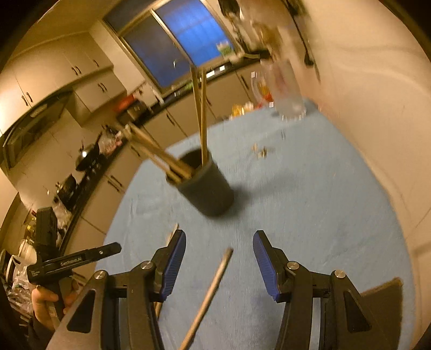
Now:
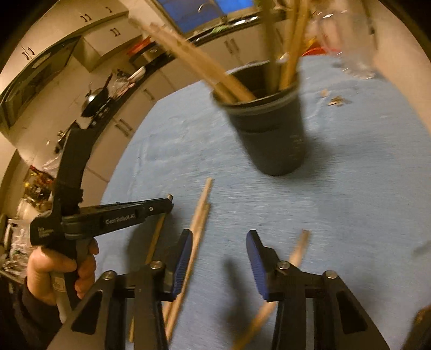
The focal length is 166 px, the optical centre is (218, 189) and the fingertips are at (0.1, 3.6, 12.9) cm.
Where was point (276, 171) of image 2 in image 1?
[213, 214]
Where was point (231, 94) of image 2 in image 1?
[178, 175]
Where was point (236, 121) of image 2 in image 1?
[183, 191]
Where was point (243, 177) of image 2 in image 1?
[195, 220]
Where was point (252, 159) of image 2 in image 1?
[198, 209]
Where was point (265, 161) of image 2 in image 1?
[205, 209]
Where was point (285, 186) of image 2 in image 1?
[219, 223]
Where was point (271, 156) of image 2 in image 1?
[205, 206]
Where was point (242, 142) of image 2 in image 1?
[188, 200]
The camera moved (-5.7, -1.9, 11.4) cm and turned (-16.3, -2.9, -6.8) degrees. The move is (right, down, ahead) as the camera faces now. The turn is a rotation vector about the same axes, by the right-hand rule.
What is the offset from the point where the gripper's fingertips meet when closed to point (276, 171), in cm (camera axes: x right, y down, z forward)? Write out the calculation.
In image 1: (213, 214)
Lens distortion: small
Without the rotation = (213, 214) rotated by (16.3, 2.9, 6.8) degrees = (221, 166)
Shift in x = 221 − 276 = -55 px
Pixels from centre = 221 − 218 = 3 px
Depth = (focal length × move right − pixels from centre × move ahead) / shift = (166 × (-5.7) − 3 × 11.4) / (-55) = (-946.2 − 34.2) / (-55) = -980.4 / (-55) = 17.8 cm
Right of the camera ≈ 6.5 cm
Down from the camera ≈ -2.1 cm
Offset = (right, down, depth) − fingertips = (6.5, -2.1, 17.8) − (0.1, 3.6, 12.9) = (6.4, -5.7, 4.9) cm
Between the fingers? no
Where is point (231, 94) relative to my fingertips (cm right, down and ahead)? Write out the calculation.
In image 1: (178, 175)
Lens distortion: too large to triangulate
Depth ≈ 13.5 cm
Right of the camera ≈ 1.3 cm
Down from the camera ≈ -8.8 cm
Offset = (right, down, depth) − fingertips = (1.3, -8.8, 13.5) − (0.1, 3.6, 12.9) = (1.2, -12.4, 0.6) cm
Between the fingers? no
